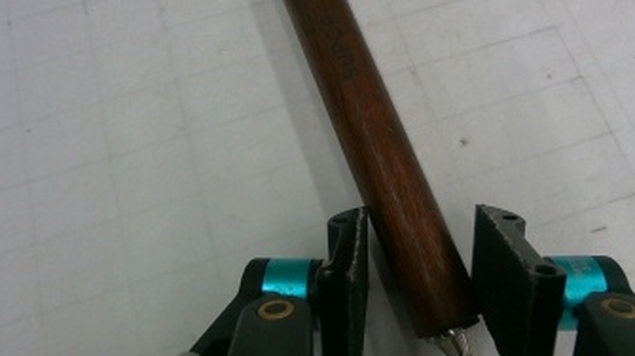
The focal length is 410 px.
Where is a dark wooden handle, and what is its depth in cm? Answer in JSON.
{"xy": [427, 267], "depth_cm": 8.5}
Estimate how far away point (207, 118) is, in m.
0.124
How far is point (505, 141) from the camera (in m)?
0.121
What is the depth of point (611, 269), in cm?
7.3
